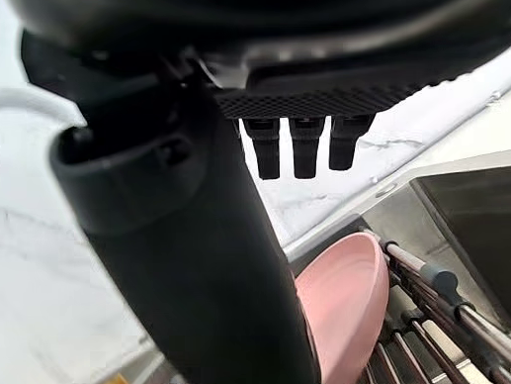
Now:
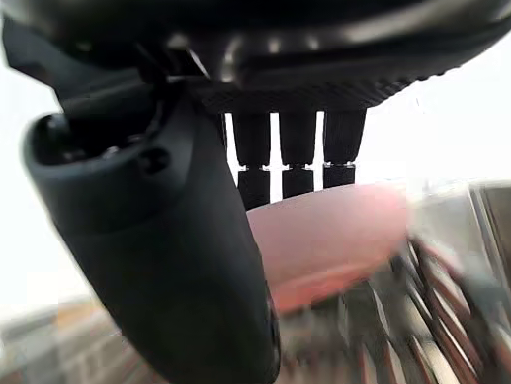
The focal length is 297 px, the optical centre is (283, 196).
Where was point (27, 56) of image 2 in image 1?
on the gripper
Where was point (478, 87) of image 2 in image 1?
hidden
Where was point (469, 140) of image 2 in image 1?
[401, 138]
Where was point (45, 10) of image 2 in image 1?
on the gripper
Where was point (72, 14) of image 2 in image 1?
on the gripper
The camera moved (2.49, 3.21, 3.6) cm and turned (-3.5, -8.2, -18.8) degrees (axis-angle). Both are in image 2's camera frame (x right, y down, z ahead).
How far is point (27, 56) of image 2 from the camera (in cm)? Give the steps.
Match in image 1: it moves with the camera, so can't triangulate
Depth by eye ≈ 5.0 cm
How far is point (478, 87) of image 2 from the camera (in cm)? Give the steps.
Match in image 1: hidden, so can't triangulate
Depth by eye ≈ 38.7 cm
